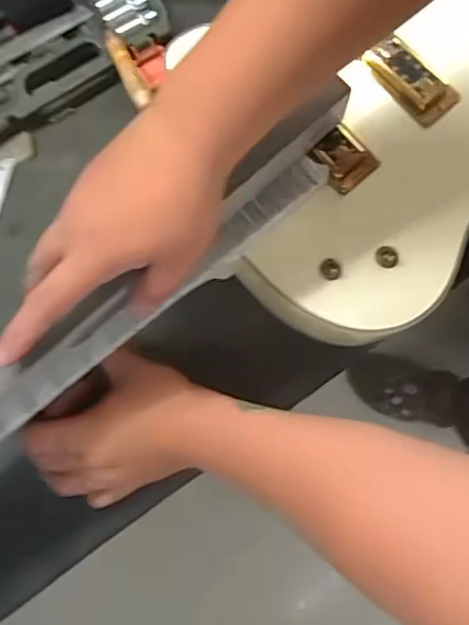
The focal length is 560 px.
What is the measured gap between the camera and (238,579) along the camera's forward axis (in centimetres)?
150.7

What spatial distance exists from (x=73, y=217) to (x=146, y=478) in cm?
23.7

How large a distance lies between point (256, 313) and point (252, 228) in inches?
6.05

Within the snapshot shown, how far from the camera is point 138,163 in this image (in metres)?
0.307

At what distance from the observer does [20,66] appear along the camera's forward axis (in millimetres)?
553

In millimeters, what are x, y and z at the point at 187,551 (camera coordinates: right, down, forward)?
(-115, 575, 1508)

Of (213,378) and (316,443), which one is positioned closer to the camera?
(316,443)

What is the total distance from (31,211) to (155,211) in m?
0.282

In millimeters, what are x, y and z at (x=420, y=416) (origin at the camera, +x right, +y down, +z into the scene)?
(394, 203, 1215)

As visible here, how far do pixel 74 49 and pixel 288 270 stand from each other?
346 millimetres

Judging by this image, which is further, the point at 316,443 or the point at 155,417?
the point at 155,417

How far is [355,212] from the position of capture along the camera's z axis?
43.7 cm

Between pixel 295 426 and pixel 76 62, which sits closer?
pixel 295 426

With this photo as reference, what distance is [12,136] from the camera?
549mm

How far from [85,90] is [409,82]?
12.89 inches

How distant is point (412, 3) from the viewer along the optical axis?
0.287 metres

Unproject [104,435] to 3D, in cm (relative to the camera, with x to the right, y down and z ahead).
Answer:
(-9.8, 8.8, 44.7)

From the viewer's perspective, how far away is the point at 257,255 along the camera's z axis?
1.407ft

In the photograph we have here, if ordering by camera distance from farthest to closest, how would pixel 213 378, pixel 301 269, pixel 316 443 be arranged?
pixel 213 378 > pixel 301 269 > pixel 316 443

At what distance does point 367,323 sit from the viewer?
0.427 m

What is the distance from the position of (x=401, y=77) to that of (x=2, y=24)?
1.364 ft

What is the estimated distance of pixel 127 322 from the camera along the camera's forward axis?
419mm

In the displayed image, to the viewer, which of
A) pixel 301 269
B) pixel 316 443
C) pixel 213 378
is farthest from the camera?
pixel 213 378
